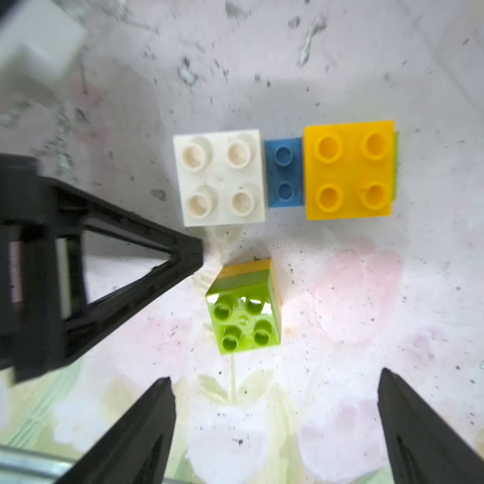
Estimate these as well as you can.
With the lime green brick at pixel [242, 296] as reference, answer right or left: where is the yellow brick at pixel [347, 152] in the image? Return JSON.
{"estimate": "right"}

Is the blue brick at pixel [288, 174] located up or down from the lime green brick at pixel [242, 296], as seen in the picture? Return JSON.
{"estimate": "up"}

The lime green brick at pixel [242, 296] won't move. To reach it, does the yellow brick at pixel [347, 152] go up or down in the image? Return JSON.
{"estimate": "down"}

